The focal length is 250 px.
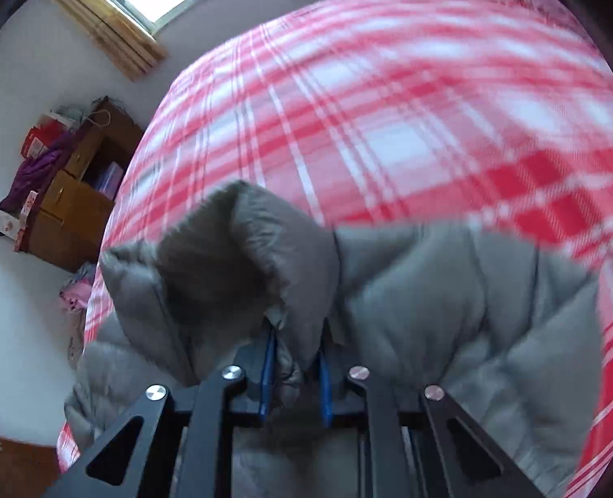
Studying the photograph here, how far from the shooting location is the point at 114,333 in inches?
6.65

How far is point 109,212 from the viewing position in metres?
1.110

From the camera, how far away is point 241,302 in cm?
13.6

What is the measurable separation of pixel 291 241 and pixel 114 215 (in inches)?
16.51

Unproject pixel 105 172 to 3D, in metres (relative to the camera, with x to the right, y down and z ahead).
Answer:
(-1.284, -0.525, 1.193)

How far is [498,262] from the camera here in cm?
9.3

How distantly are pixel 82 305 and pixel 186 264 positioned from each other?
1.391m

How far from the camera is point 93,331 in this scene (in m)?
0.245

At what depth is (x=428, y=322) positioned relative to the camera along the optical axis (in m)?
0.096

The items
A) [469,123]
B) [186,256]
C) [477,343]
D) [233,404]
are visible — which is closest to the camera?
[233,404]

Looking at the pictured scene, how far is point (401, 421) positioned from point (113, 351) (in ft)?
0.764

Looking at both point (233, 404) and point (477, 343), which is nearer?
point (233, 404)

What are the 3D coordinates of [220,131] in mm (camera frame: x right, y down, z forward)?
(-110, -158, 293)

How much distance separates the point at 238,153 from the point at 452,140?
0.206 m

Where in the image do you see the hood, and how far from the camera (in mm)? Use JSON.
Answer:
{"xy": [217, 265], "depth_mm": 130}

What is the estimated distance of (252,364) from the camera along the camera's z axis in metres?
0.077

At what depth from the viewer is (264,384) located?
68mm

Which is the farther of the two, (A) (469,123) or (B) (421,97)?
(B) (421,97)
